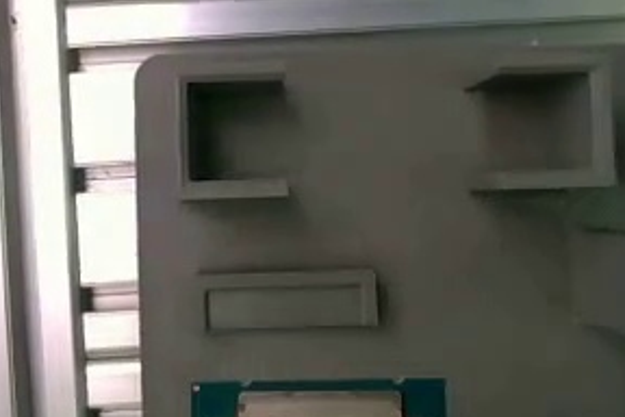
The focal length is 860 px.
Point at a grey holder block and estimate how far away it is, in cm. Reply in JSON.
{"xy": [545, 103], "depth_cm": 28.1}
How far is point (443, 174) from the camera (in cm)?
28.4
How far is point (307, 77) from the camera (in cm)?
28.4
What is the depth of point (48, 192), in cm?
28.7
